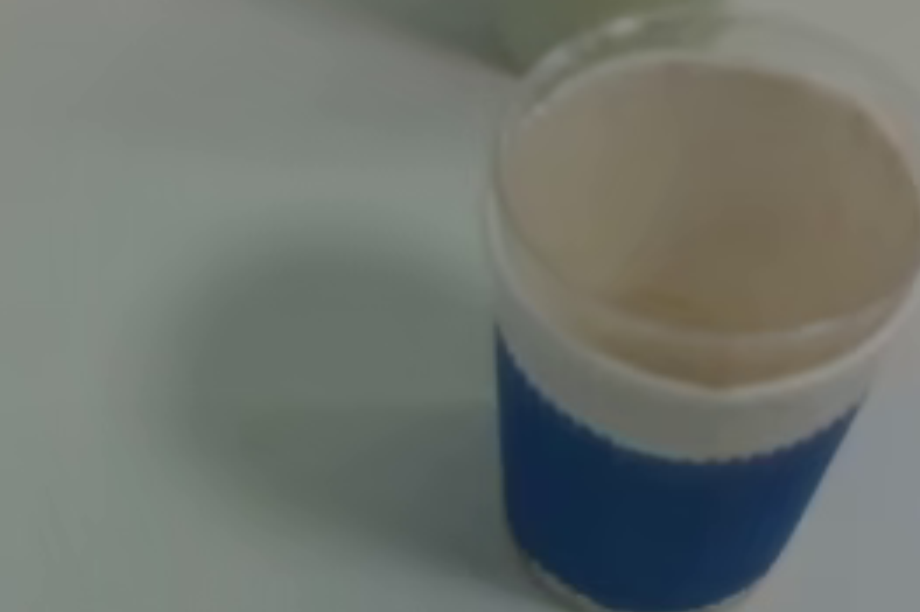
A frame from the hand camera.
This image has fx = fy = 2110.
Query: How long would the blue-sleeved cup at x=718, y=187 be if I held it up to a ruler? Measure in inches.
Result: Looks like 4.4in.
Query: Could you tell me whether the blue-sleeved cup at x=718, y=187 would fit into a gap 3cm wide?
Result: No.
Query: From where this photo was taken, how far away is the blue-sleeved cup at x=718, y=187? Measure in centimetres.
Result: The depth is 37.8cm.
